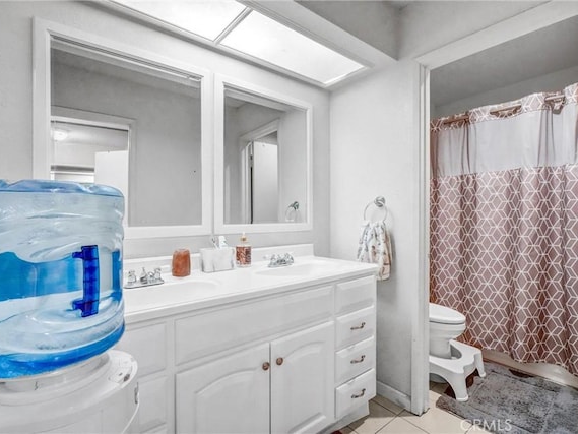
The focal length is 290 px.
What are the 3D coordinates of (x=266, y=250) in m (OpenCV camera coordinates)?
(-0.15, 0.21, 1.81)

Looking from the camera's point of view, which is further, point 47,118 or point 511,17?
point 511,17

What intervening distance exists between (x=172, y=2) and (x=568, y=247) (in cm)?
275

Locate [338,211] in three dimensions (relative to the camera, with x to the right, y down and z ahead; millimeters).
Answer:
(367, -38, 2149)

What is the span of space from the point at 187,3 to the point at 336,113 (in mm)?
1231

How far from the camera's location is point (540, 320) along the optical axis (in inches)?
83.9

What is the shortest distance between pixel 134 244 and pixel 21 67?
82 cm

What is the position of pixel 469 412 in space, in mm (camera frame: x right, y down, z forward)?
(1065, 1153, 1735)

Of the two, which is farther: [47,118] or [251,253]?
[251,253]

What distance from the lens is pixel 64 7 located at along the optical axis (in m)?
1.16

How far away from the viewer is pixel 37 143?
3.59 feet

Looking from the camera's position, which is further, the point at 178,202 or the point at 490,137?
the point at 490,137

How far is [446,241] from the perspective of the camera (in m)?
2.57

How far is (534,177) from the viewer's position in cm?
213

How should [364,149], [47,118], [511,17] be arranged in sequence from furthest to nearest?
[364,149], [511,17], [47,118]

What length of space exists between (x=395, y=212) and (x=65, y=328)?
66.7 inches

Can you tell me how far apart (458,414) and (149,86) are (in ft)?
8.22

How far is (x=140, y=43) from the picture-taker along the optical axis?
1362mm

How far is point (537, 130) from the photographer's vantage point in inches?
83.4

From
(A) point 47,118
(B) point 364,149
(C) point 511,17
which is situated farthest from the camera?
(B) point 364,149

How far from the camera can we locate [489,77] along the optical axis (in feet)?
8.29

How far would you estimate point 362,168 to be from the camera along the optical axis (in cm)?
199

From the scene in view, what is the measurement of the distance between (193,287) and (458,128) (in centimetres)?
252
